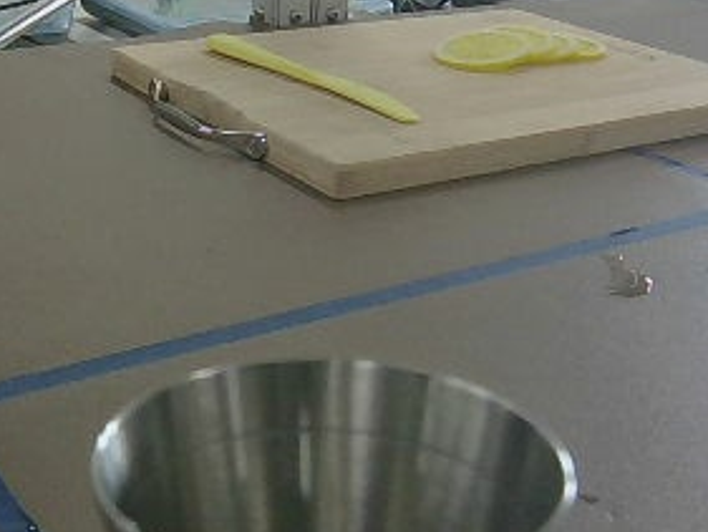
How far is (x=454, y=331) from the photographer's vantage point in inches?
16.49

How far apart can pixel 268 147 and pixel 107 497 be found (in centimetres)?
39.7

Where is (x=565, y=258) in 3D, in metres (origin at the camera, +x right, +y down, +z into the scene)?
(0.085, -0.003, 0.487)

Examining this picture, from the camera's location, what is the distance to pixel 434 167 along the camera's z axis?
1.806 ft

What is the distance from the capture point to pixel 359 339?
0.406m

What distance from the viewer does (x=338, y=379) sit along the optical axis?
204 millimetres

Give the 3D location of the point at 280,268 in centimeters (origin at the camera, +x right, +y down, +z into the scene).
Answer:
(-2.9, 0.1, 45.6)

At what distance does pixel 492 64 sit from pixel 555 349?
31.2cm

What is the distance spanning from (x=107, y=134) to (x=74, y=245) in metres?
0.144

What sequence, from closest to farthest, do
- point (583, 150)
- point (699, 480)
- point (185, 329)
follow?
point (699, 480) < point (185, 329) < point (583, 150)

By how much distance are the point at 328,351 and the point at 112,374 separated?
0.074 meters

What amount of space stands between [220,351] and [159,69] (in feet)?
0.981

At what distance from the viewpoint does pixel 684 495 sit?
1.110ft

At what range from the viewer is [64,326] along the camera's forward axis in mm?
397

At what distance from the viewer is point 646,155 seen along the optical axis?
0.623m

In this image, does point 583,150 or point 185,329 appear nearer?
point 185,329

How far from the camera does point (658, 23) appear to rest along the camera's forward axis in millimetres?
949

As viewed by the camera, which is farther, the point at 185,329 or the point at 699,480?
the point at 185,329

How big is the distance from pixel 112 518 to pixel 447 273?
12.06 inches

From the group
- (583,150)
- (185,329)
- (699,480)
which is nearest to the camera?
(699,480)

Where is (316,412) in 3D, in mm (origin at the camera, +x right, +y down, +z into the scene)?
(-7, 25, 204)

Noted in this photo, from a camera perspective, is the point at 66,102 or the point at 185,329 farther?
the point at 66,102

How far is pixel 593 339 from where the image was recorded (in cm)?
42.2
